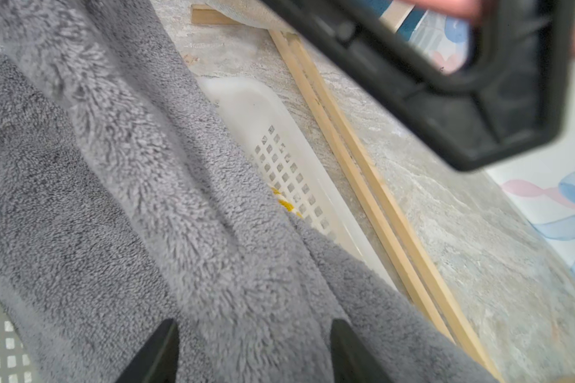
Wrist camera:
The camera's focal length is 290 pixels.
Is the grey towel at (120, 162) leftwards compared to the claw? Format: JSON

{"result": true}

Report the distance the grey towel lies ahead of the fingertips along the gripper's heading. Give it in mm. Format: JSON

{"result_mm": 25}

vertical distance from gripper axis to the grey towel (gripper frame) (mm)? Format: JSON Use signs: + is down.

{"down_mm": -46}

